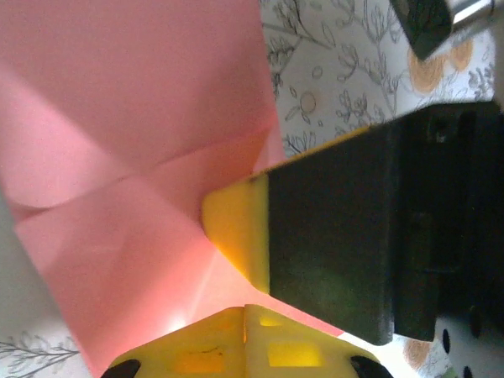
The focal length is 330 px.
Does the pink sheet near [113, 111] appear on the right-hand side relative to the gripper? No
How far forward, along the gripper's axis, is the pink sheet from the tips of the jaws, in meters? 0.032 m
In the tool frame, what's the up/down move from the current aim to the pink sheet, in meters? Up: 0.053 m
